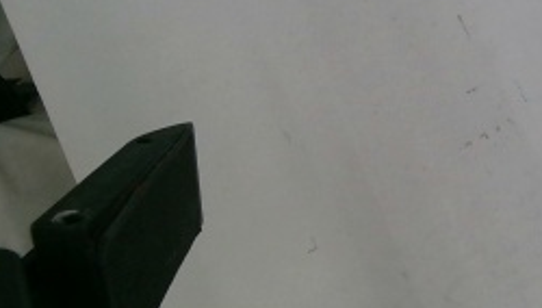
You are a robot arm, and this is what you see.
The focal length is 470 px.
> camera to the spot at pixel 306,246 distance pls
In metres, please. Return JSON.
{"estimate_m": 0.27}
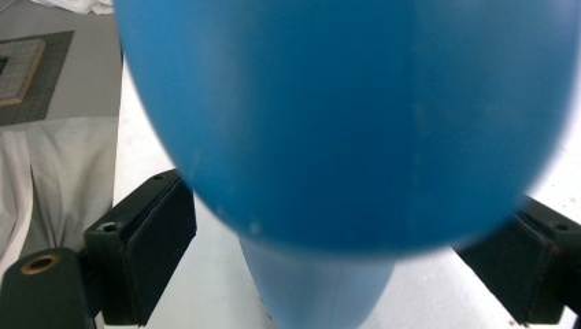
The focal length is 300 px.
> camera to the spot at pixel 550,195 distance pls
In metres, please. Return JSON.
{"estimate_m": 0.19}
